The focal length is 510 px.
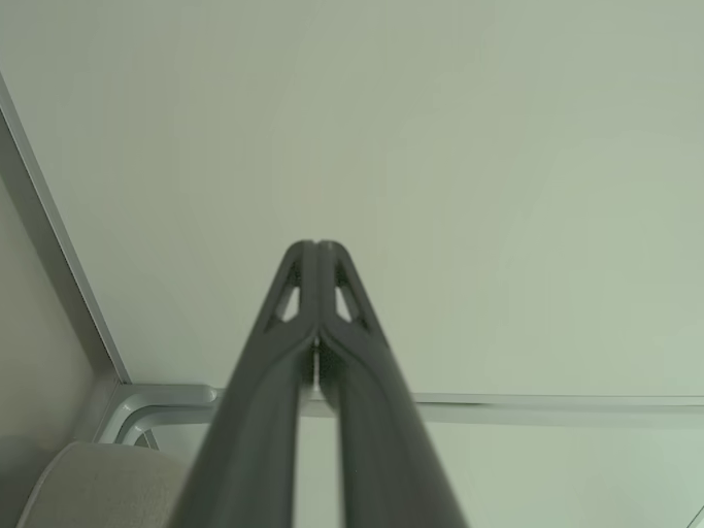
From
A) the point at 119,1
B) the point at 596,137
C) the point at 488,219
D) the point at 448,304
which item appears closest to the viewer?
the point at 119,1

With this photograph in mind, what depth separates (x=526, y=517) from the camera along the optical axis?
1.133m

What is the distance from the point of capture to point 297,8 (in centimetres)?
50.7

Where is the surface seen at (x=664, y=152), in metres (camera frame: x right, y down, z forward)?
(0.351, -0.127, 0.584)

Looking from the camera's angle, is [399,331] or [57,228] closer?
[57,228]

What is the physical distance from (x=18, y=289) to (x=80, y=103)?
316 mm

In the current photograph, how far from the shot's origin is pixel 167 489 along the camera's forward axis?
61.4cm

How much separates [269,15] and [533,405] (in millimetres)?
770

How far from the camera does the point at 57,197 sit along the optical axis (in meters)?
0.664

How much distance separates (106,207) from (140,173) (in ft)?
0.276

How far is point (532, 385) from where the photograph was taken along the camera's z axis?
0.885m

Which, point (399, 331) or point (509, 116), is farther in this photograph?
point (399, 331)

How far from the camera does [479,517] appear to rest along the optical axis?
112.1cm

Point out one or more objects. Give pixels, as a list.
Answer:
- panel rails [13, 142]

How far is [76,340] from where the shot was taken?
2.839 feet

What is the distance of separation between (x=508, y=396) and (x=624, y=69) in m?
0.576

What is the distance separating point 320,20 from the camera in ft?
1.684

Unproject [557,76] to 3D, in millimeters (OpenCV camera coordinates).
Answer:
(217, -198, 536)
